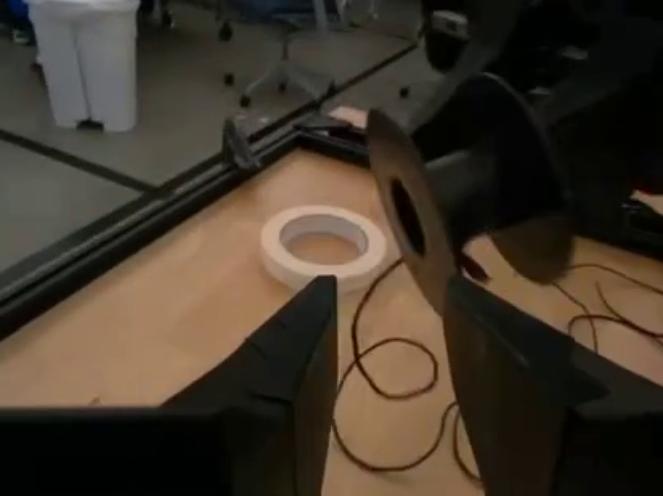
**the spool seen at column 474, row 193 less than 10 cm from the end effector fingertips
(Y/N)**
Y.

